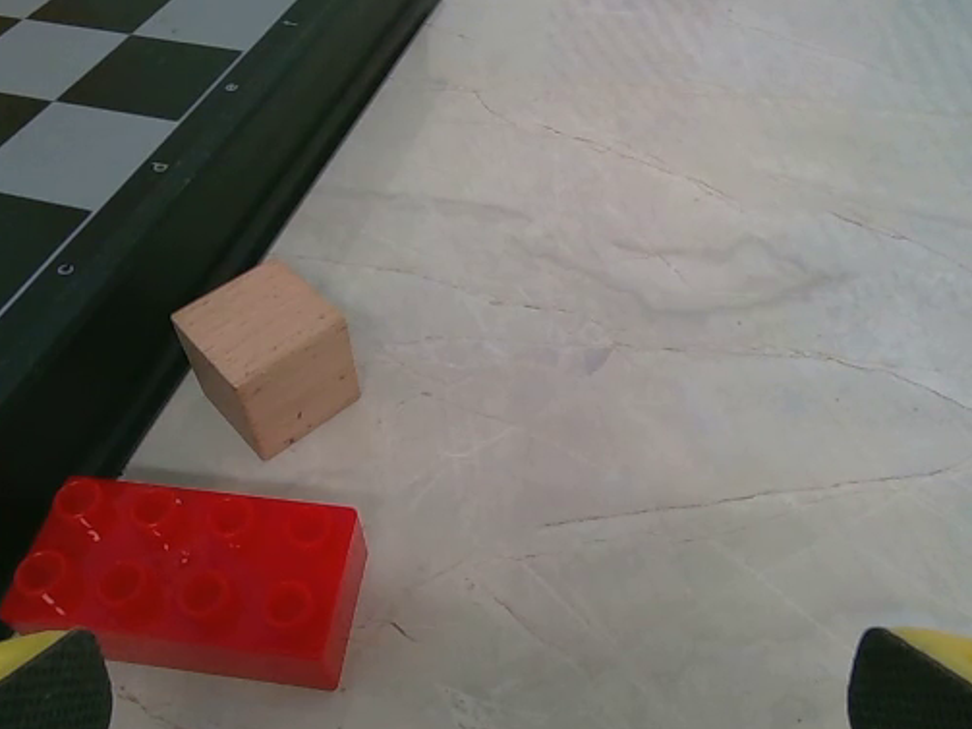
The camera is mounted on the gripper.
Input: A curtain is raised over the photo from its bottom edge. Which of the red brick at (x=194, y=583) or the wooden cube at (x=265, y=356) gets covered first?
Output: the red brick
Input: If you crop this photo a little at a time from the top edge, which of the red brick at (x=194, y=583) or the wooden cube at (x=265, y=356) gets cut off first?
Output: the wooden cube
